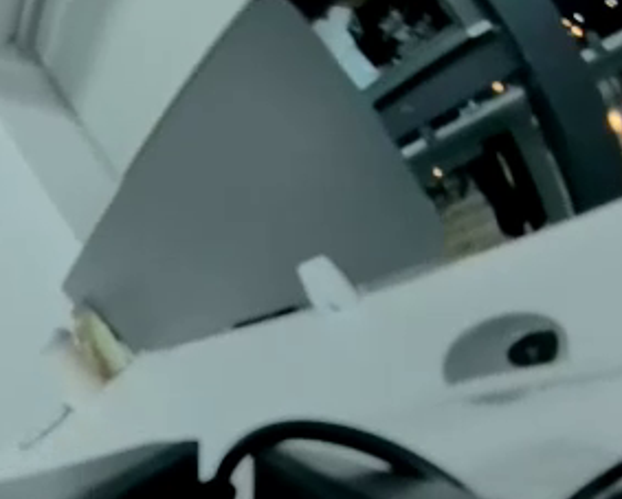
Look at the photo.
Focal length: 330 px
**Question:** Given 10 centimetres, is the surface at x=328, y=194 nearer the camera than that? Answer yes or no.
**Answer:** No

**Question:** How long would a straight line from the surface at x=7, y=366 to the surface at x=306, y=350 be in centimetres? A rough figure will do. Reply in plain English.
**Answer:** approx 142 centimetres

**Question:** What's the as-the-crow-flies distance from the surface at x=451, y=405 to the surface at x=359, y=359 in centimetres? A rough figure will do. Reply in plain English.
**Answer:** About 9 centimetres, straight-line.

**Question:** the surface at x=315, y=108 vs the surface at x=306, y=350, which is further away
Reply in plain English.
**Answer:** It would be the surface at x=306, y=350.

**Question:** From where this photo was taken, how far away is the surface at x=451, y=405 in centimetres? A rough figure will do. Reply in plain English.
**Answer:** Estimated at 16 centimetres.

**Question:** Straight-line distance, the surface at x=328, y=194 to the surface at x=315, y=108 in centimetres? A rough figure will do. Reply in plain English.
**Answer:** Around 7 centimetres, point to point.

